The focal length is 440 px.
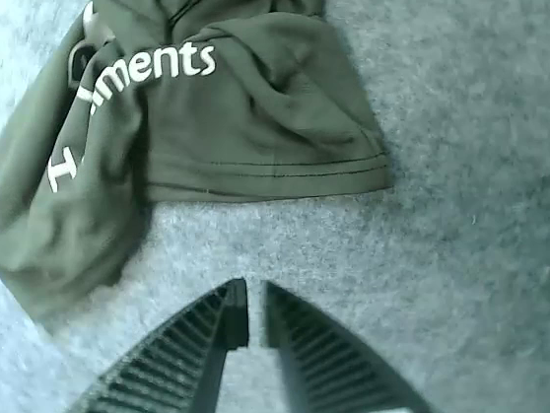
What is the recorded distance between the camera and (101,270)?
0.246 meters

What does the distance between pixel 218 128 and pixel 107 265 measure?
98mm

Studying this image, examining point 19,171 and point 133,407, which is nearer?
point 133,407

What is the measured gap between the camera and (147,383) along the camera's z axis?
0.288ft

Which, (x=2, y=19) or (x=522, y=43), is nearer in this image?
(x=522, y=43)

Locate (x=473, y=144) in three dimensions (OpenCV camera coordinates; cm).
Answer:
(10.4, -3.3, 23.6)

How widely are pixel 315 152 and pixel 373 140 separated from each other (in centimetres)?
3.1

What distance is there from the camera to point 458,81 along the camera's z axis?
239mm

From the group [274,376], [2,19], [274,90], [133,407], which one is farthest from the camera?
[2,19]

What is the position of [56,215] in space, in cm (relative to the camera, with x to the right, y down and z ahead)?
(-11.6, 0.5, 23.7)

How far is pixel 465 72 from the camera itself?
0.782ft

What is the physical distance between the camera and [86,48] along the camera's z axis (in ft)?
0.794

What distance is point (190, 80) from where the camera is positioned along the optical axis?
0.222m

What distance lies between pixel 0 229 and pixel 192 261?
0.359ft

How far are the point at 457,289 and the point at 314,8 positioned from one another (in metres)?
0.168

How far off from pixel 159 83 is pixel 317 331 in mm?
162

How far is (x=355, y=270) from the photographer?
243 millimetres

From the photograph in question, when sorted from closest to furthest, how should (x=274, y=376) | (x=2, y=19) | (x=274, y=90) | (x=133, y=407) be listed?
1. (x=133, y=407)
2. (x=274, y=90)
3. (x=274, y=376)
4. (x=2, y=19)

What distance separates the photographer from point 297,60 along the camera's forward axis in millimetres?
227

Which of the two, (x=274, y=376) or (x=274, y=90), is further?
(x=274, y=376)

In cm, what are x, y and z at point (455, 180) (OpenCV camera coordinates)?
(9.6, -1.3, 23.7)

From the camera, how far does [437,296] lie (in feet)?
0.774

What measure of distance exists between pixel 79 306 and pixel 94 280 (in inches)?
1.27
